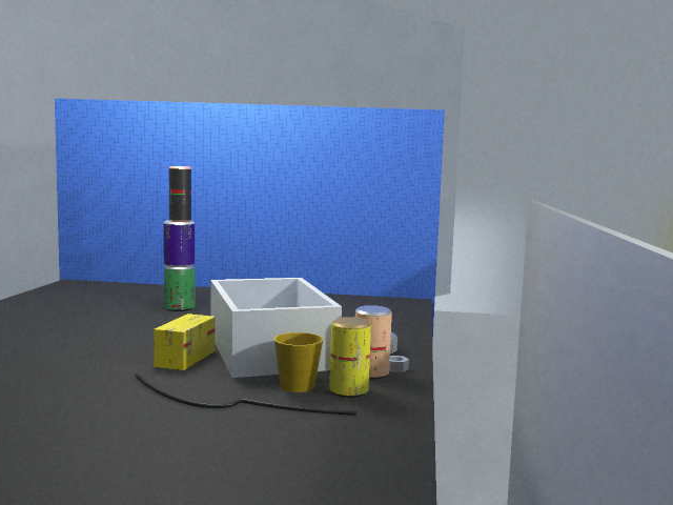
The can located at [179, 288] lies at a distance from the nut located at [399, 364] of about sixty-seven centimetres.
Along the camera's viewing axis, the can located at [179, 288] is one hundred sixty-seven centimetres out.
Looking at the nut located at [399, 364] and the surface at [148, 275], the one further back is the surface at [148, 275].
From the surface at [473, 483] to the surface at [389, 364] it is one hundred seventy-one centimetres.
